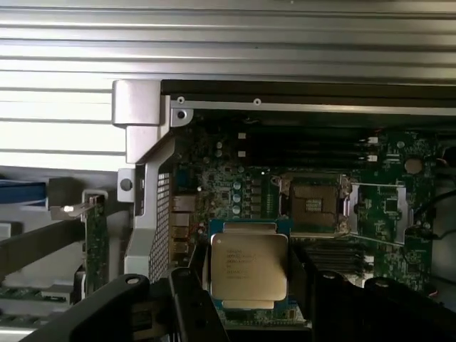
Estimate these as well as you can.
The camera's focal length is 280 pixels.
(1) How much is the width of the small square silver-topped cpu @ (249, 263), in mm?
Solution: approx. 39 mm
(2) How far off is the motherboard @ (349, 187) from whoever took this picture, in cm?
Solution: approx. 32.6 cm
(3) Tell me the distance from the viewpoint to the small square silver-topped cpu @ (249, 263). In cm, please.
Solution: approx. 14.4 cm
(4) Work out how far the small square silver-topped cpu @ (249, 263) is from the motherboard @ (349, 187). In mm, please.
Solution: approx. 227 mm
